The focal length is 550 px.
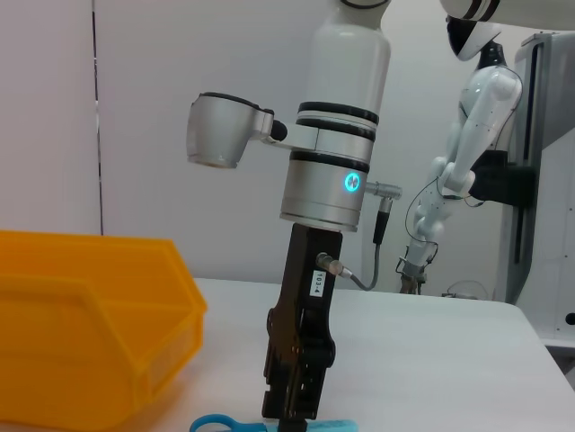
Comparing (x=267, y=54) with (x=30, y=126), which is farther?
(x=267, y=54)

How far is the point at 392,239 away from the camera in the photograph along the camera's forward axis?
2.35 m

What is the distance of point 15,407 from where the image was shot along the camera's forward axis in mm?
401

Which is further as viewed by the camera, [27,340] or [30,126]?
[30,126]

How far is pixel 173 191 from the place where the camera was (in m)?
0.83

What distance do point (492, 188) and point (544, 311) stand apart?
0.46m

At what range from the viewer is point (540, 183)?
6.020 ft

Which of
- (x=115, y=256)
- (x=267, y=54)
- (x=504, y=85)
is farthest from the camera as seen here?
(x=504, y=85)

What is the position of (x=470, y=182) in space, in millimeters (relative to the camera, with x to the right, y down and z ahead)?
(613, -116, 1789)

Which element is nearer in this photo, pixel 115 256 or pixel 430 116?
pixel 115 256

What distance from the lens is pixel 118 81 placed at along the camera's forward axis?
81.7 centimetres

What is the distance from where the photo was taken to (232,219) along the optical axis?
820 millimetres

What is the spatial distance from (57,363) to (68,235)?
0.15 meters

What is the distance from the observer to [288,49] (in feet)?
2.53

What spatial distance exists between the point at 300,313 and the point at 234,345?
21.1 cm

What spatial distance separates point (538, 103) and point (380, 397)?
1.66 meters

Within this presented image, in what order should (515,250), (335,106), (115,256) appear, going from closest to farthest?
1. (335,106)
2. (115,256)
3. (515,250)

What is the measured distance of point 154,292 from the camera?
495 millimetres

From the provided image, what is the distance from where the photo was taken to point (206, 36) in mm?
788

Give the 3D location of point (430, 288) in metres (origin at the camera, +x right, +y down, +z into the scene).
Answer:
(0.641, 0.303, 2.364)

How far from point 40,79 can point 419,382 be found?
22.46 inches

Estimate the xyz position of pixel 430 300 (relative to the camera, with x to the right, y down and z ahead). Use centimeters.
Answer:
(19.5, 10.7, 71.8)
